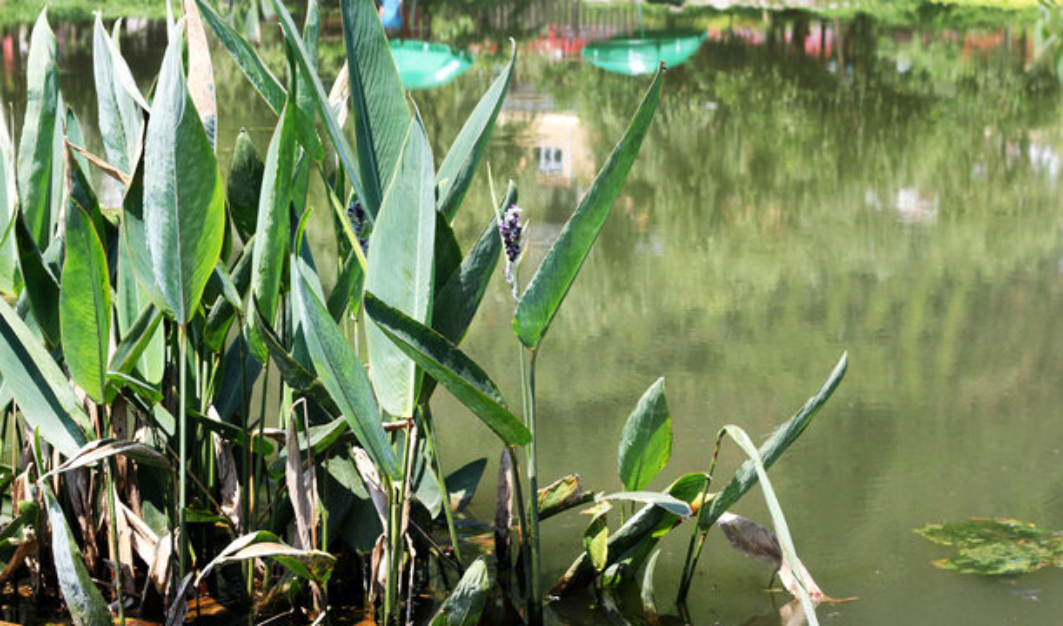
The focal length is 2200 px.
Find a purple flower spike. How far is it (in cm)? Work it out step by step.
Pixel: (512, 244)
Opposite edges: (510, 206), (514, 298)
Size in the image = sqrt((514 - 510)^2 + (298 - 206)^2) = 92 px
True size: about 12.2 cm
Depth = focal length * true size / size in the image = 2200 * 12.2 / 92 = 291.7 cm
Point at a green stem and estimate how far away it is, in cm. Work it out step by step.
Pixel: (181, 451)
Opposite edges: (181, 324), (181, 579)
Size in the image = 579 - 324 = 255 px
True size: about 34.7 cm
Depth = focal length * true size / size in the image = 2200 * 34.7 / 255 = 299.4 cm
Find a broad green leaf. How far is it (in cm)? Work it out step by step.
Pixel: (180, 192)
Opposite edges: (173, 39), (187, 320)
Size in the image = sqrt((187 - 173)^2 + (320 - 39)^2) = 281 px
True size: about 37.1 cm
Depth = focal length * true size / size in the image = 2200 * 37.1 / 281 = 290.5 cm
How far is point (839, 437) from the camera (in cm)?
406.4
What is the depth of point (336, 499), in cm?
324.8
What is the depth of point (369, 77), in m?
3.045
